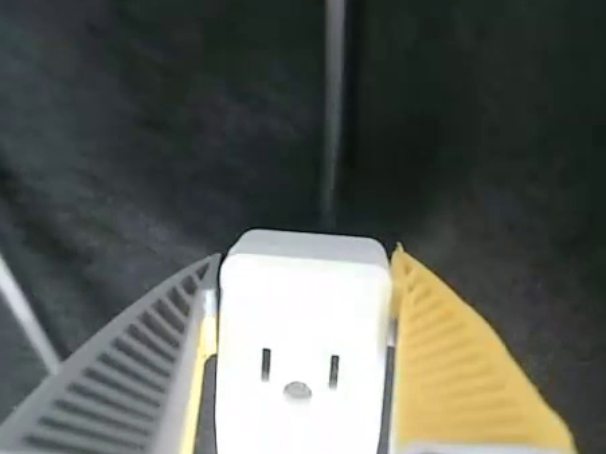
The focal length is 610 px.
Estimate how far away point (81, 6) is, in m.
0.108
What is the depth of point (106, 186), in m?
0.123
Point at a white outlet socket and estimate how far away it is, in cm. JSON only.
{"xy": [303, 364], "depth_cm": 11.1}
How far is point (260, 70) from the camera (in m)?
0.113
